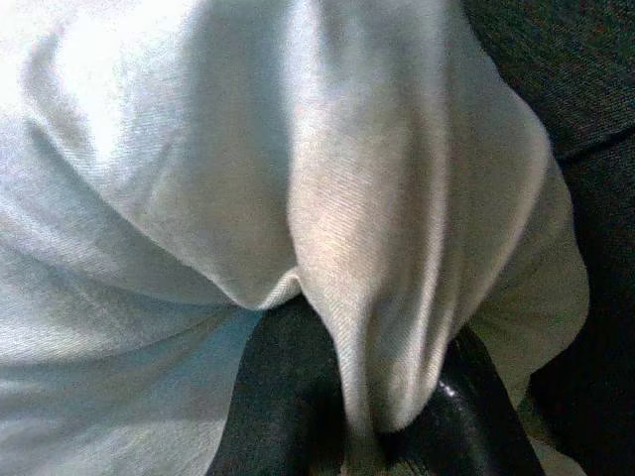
The camera sees point (541, 309) at a depth of 113 millimetres.
From the viewpoint of this photo, point (280, 244) is 66 millimetres away.
The camera sees point (416, 365) at a depth of 60 millimetres.
The camera sees point (130, 309) at a depth of 79 millimetres.
The distance from the camera to point (38, 377) is 83 millimetres.
